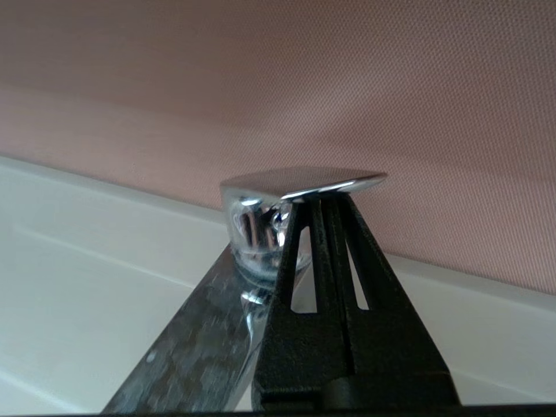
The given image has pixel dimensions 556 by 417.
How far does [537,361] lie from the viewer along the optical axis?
0.653 ft

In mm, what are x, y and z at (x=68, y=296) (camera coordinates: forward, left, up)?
(286, 158, -67)

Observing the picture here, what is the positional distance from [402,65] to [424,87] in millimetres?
16

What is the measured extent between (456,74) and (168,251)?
0.229 meters

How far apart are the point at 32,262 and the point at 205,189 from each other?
0.166m

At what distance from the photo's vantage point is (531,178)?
0.186 meters

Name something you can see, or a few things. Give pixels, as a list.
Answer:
- chrome faucet lever (303, 183)

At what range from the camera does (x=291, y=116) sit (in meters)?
0.215

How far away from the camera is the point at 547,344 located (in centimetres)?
20.0

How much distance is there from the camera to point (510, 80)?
16.2cm

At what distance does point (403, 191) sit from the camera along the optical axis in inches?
8.31

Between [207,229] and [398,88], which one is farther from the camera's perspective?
[207,229]

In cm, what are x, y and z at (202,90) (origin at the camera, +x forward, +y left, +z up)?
(23.0, 4.6, 7.2)

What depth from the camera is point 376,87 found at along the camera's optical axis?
0.188 metres

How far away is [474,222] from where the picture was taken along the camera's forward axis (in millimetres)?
208

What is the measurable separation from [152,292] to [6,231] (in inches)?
5.90

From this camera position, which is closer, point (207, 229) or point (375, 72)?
point (375, 72)
